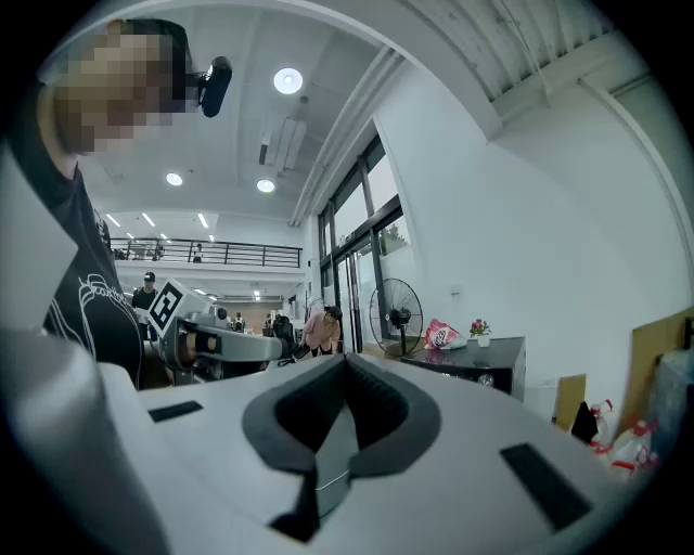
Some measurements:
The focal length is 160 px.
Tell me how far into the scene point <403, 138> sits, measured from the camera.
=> approx. 1.801 meters
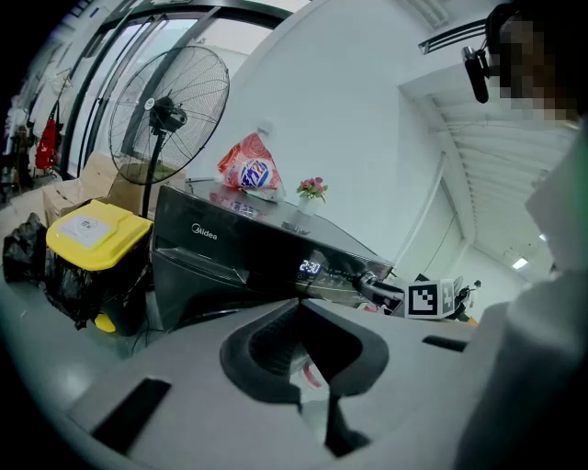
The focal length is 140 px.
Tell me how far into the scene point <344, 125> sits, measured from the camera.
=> approx. 0.863 meters
